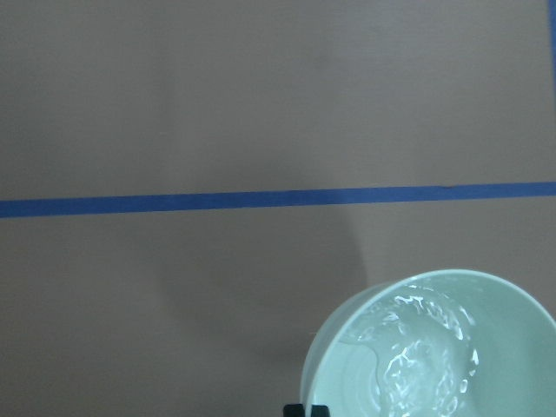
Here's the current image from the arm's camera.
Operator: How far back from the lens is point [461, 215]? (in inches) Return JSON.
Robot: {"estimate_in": 10.9}
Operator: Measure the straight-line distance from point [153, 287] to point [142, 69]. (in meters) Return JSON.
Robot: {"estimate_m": 0.133}
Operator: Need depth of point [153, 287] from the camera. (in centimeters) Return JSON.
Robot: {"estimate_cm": 24.8}
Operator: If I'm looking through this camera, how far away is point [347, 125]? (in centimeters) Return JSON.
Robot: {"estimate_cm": 26.4}
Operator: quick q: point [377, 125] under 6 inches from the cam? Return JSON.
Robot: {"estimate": false}
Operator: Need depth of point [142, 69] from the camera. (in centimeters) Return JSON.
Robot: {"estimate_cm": 24.5}
